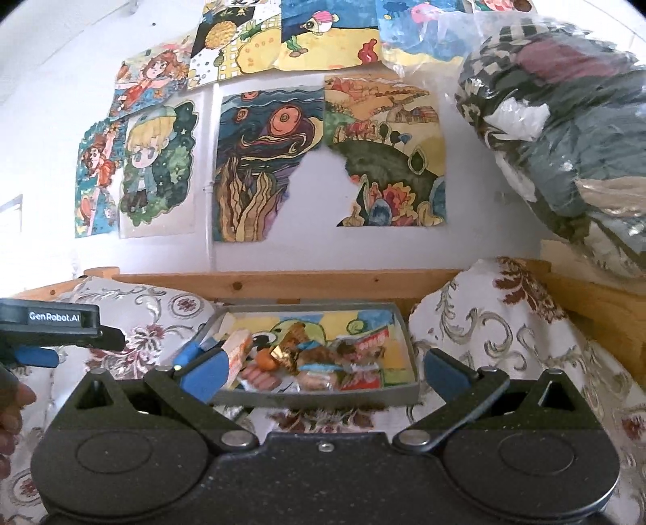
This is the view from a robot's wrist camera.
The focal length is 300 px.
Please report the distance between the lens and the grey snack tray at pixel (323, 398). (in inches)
About 14.1 in from the camera.

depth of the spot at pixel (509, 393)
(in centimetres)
Approximately 7.2 cm.

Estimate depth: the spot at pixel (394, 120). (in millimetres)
595 mm from the camera.

